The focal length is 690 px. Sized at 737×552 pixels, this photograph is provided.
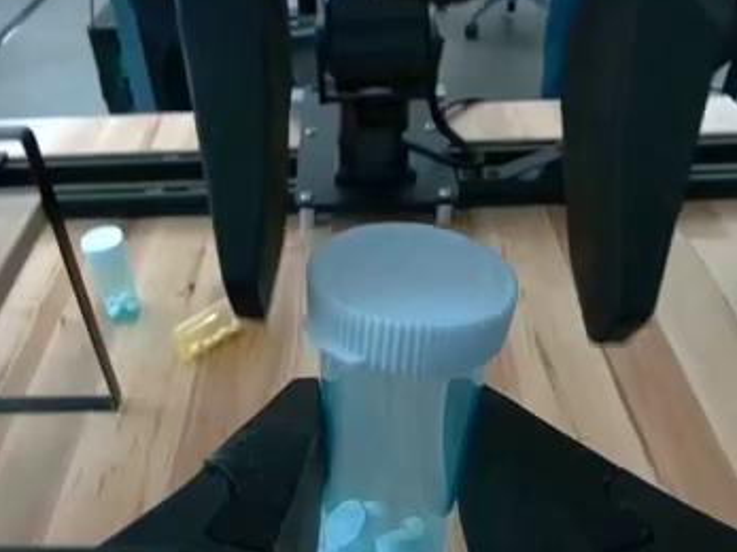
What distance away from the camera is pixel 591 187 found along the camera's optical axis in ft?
0.336

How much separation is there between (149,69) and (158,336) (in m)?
1.273

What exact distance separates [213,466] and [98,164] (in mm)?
559

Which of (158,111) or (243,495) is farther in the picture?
(158,111)

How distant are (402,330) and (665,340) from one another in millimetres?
398

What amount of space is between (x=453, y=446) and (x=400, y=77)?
0.430m

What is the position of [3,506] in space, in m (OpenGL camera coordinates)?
(-0.190, -0.120, -0.344)

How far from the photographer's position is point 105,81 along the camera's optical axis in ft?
6.175

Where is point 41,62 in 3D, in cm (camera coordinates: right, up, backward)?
(-141.3, 92.0, -291.3)

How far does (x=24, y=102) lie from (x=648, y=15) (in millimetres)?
2950

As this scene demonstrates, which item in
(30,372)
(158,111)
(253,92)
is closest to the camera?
(253,92)

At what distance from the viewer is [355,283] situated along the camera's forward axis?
0.293ft

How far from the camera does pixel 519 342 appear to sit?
436 mm

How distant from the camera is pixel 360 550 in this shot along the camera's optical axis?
0.333 feet

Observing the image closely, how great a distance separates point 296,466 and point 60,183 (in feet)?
1.874

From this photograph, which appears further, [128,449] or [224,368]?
[224,368]

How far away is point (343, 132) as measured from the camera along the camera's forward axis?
1.743 feet

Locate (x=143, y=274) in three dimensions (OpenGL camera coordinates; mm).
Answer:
(-164, 1, -492)

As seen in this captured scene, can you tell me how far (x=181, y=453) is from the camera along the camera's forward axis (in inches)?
14.60

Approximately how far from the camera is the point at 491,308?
8.7 cm

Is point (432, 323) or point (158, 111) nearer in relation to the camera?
point (432, 323)

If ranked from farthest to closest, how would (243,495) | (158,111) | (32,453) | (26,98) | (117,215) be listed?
(26,98), (158,111), (117,215), (32,453), (243,495)

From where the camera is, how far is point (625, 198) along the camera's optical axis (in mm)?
95
